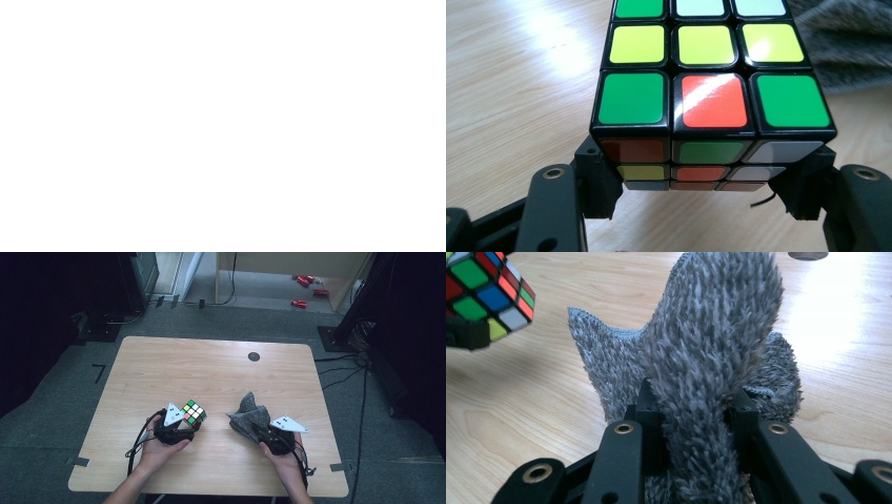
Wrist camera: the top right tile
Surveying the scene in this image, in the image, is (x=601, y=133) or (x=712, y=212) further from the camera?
(x=712, y=212)

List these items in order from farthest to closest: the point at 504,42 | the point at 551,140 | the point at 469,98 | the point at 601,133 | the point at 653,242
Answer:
the point at 504,42 → the point at 469,98 → the point at 551,140 → the point at 653,242 → the point at 601,133

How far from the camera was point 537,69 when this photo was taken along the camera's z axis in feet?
0.718

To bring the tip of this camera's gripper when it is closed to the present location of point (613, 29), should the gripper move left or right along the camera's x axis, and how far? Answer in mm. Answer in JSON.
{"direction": "left", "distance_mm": 26}

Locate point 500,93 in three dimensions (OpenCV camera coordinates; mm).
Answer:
(-149, -29, 201)

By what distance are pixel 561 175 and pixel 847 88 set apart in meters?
0.247

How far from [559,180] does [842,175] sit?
7.9cm

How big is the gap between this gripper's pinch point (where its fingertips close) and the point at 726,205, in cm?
6.6

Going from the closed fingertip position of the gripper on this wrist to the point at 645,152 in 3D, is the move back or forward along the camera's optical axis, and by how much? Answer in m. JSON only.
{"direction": "back", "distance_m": 0.049}

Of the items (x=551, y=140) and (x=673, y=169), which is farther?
(x=551, y=140)

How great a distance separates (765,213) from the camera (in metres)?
0.144

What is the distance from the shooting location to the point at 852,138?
7.03 inches

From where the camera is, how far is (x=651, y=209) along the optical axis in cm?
14.5

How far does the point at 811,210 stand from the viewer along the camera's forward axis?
7.2cm

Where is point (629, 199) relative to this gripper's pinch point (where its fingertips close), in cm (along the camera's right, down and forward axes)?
(-3.5, 4.6, 3.7)

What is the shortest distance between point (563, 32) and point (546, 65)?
0.184ft

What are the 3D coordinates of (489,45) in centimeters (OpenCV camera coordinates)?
(-19.0, -8.5, 24.0)

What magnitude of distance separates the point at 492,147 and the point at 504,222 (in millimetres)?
138

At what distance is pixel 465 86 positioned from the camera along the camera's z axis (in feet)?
0.670

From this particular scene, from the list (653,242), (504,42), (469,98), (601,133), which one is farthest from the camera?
(504,42)

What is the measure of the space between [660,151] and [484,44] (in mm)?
280

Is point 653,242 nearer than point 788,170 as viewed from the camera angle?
No

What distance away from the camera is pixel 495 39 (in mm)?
247

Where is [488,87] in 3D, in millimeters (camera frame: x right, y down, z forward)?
(-163, -35, 204)

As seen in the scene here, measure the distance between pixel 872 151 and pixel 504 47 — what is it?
350 mm

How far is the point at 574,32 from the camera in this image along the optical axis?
257 mm

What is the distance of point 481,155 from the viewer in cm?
16.5
